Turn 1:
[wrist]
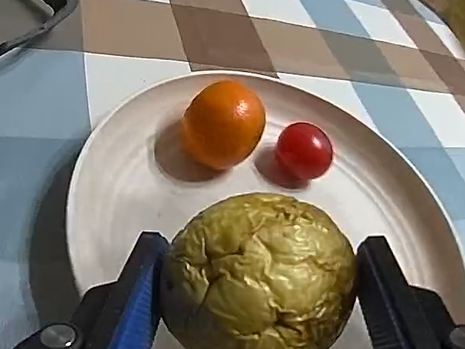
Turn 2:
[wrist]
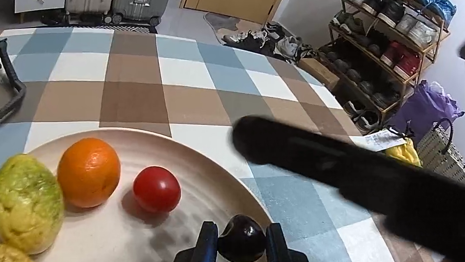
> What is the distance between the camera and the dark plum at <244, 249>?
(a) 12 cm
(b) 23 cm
a
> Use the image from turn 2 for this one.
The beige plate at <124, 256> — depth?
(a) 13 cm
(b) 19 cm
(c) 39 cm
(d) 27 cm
a
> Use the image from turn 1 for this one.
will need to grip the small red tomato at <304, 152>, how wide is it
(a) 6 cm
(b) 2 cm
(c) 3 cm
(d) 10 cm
c
